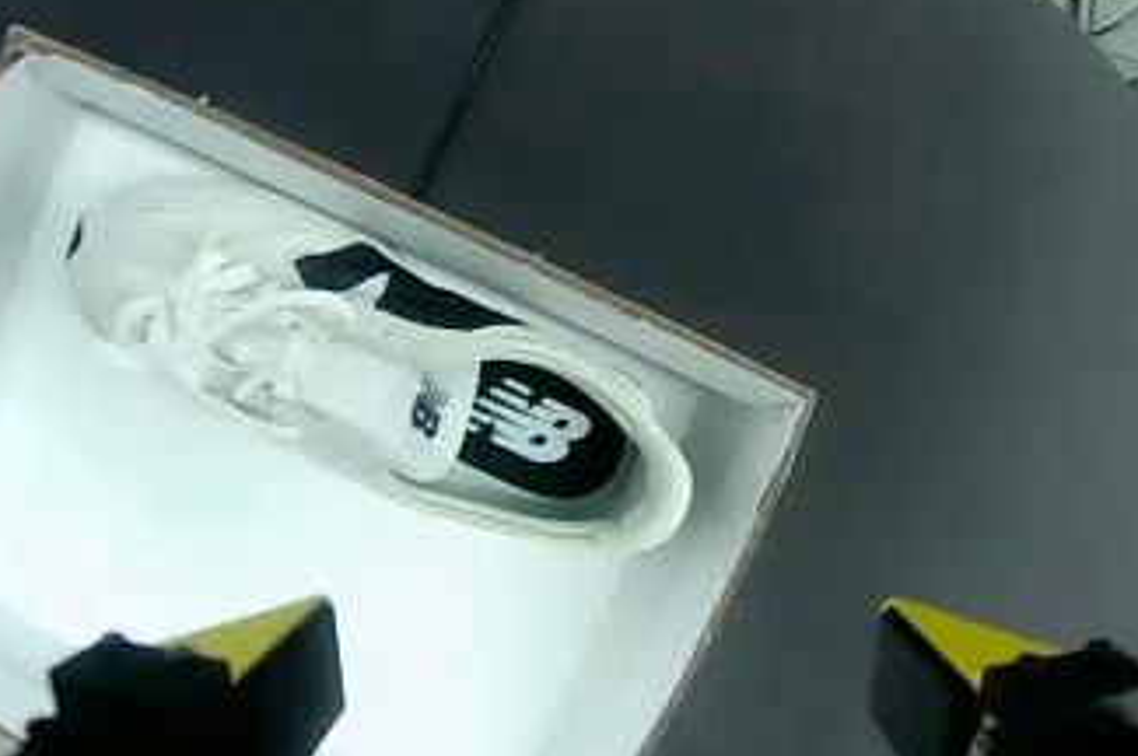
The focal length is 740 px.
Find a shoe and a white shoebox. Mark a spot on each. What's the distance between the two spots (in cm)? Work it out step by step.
Shoe: at (260, 302), depth ~ 25.9 cm
White shoebox: at (61, 502), depth ~ 30.8 cm
Difference in the image plane ~ 18.4 cm
Depth difference = 30.8 - 25.9 = 4.9 cm
Distance = sqrt(difference in the image plane**2 + depth difference**2) = sqrt(18.4**2 + 4.9**2) = 19.0 cm
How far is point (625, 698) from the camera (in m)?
0.334
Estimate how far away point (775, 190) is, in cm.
40.6
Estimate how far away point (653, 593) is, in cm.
35.7
